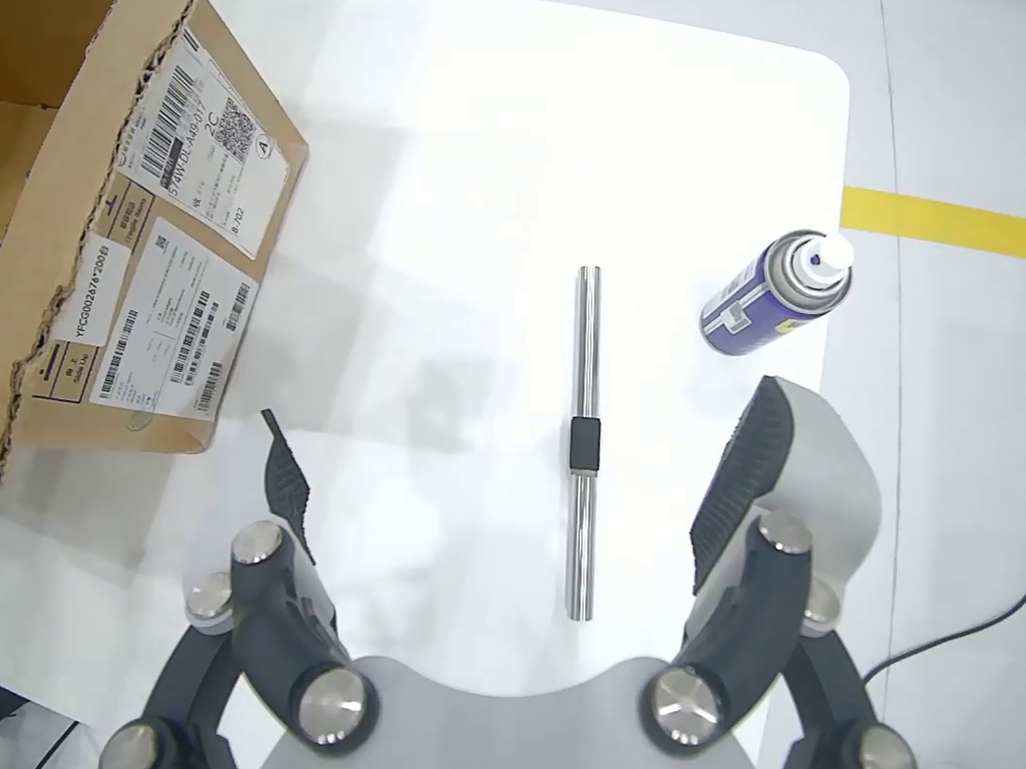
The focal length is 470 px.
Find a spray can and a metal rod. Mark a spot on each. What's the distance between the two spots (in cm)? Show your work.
Spray can: at (771, 295), depth ≈ 23.4 cm
Metal rod: at (584, 353), depth ≈ 31.2 cm
Difference in the image plane ≈ 9.1 cm
Depth difference = 31.2 - 23.4 = 7.8 cm
Straight-line distance = √(difference in the image plane² + depth difference²) = √(9.1² + 7.8²) = 12.0 cm
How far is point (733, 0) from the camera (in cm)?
109.5
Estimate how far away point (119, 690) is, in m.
0.292
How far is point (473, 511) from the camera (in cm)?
30.5
